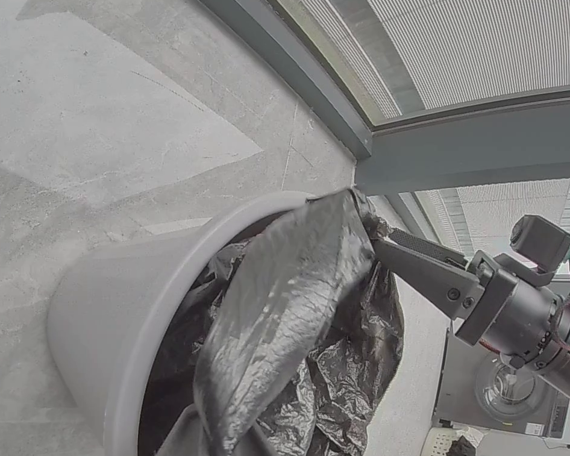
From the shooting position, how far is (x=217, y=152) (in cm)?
43.8

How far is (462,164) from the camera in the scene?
25.51 inches

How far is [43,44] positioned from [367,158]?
2.360 ft

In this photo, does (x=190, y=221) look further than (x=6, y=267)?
Yes

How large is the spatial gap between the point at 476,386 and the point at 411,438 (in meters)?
0.561

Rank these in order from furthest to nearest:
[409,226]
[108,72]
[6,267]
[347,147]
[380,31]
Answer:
[409,226] > [347,147] > [380,31] > [108,72] > [6,267]

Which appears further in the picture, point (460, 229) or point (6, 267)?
point (460, 229)

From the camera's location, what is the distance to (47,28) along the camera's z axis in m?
0.244

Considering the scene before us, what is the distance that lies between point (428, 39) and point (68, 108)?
0.620 meters

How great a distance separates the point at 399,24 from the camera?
0.527 metres

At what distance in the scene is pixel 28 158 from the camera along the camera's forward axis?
23.3cm

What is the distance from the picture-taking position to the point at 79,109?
0.278 meters

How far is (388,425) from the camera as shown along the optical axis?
1168mm

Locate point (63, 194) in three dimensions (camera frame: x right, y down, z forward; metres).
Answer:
(-0.219, -0.036, 0.262)

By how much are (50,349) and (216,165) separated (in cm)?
31.7

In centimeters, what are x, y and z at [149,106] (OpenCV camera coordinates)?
(-16.2, -15.3, 34.9)

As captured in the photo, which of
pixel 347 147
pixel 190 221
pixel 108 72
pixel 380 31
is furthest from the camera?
pixel 347 147

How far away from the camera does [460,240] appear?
1450mm

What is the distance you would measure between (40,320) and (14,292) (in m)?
0.038

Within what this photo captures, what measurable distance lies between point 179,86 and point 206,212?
0.586ft

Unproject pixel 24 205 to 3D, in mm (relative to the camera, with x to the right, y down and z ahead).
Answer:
(-242, -25, 230)

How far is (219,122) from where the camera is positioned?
0.444m

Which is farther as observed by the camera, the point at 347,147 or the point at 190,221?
the point at 347,147
